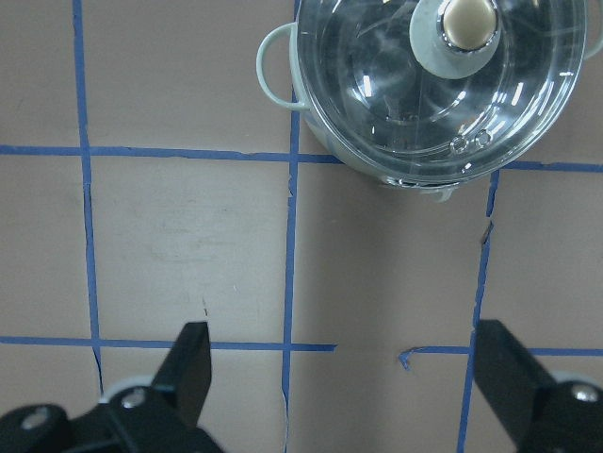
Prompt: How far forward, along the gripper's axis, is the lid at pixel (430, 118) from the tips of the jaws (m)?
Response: 0.324m

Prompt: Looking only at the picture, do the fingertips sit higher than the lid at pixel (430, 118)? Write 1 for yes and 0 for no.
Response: 0

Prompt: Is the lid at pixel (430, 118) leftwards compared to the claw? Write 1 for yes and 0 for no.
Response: 0

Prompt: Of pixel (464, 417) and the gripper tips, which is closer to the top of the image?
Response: the gripper tips

